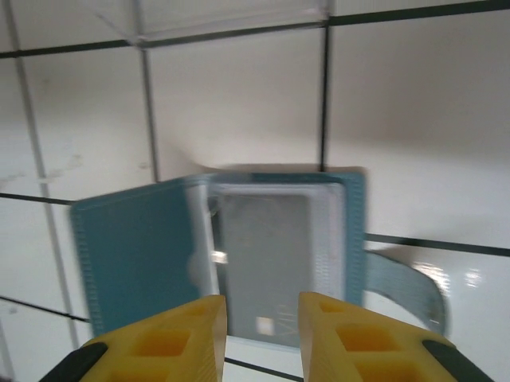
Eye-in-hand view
Is the strap near (406, 278) to the left or right of the card near (263, 255) in the image? Answer: right
Would 2.9 centimetres of travel straight ahead put the fingertips short of the strap near (406, 278)? (yes/no) Answer: yes
Does moving the gripper forward 4.2 centimetres result in the fingertips stopping short of the card near (263, 255)? (yes/no) Answer: yes
